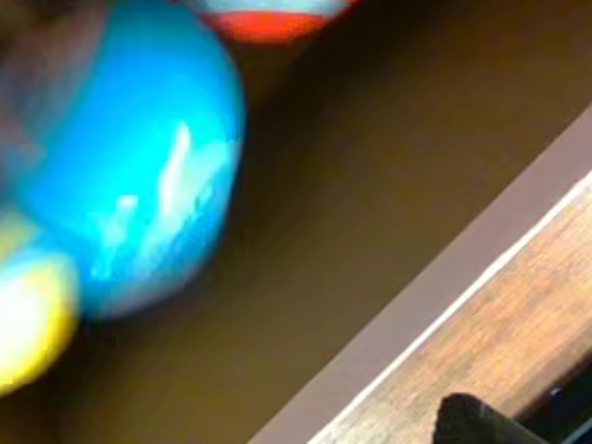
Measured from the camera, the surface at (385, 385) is 13 inches away.
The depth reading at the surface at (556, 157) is 5 inches.
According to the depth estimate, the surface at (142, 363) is 8 inches from the camera.
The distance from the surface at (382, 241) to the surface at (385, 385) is 7 inches.
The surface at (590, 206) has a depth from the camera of 12 inches.
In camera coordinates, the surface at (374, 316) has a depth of 6 inches.
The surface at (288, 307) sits 7 inches from the camera.
